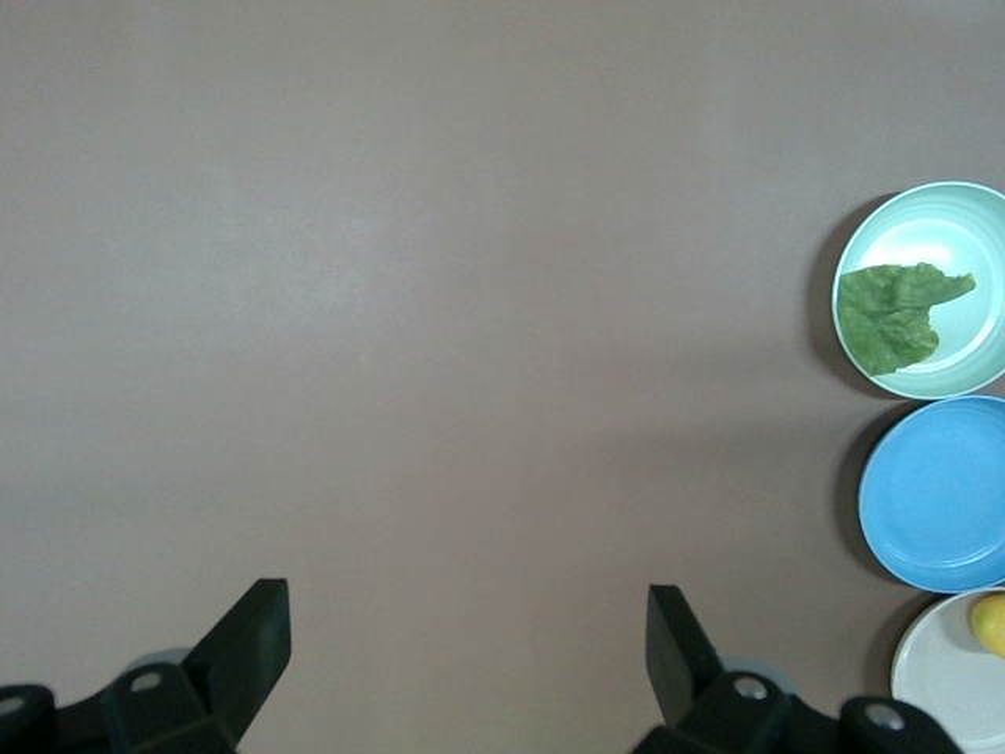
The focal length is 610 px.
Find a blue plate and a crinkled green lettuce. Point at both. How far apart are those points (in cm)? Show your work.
Blue plate: pixel (933, 479), depth ≈ 59.5 cm
Crinkled green lettuce: pixel (884, 299), depth ≈ 57.0 cm
Difference in the image plane ≈ 18.6 cm
Depth difference = 59.5 − 57.0 = 2.5 cm
Straight-line distance = √(difference in the image plane² + depth difference²) = √(18.6² + 2.5²) = 18.8 cm
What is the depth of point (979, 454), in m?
0.59
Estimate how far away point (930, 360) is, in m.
0.58
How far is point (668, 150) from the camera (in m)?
0.57
